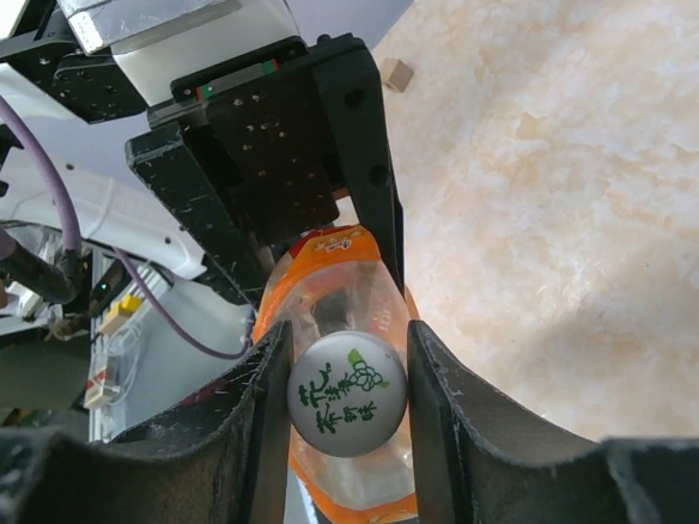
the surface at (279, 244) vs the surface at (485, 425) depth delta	16.7 cm
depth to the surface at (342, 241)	19.1 cm
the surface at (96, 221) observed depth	48.8 cm
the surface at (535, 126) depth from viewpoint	49.5 cm
